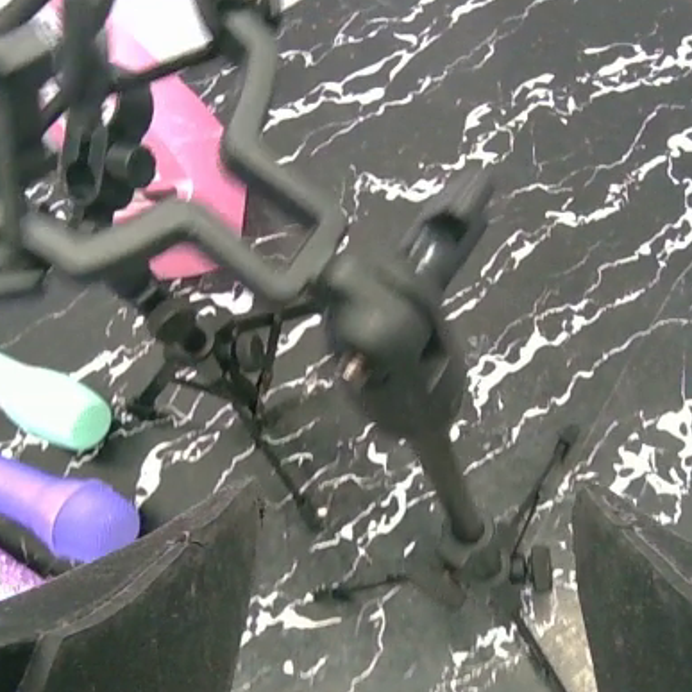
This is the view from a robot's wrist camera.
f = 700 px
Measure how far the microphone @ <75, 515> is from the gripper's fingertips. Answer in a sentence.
The microphone @ <75, 515> is located 12.9 inches from the end effector's fingertips.
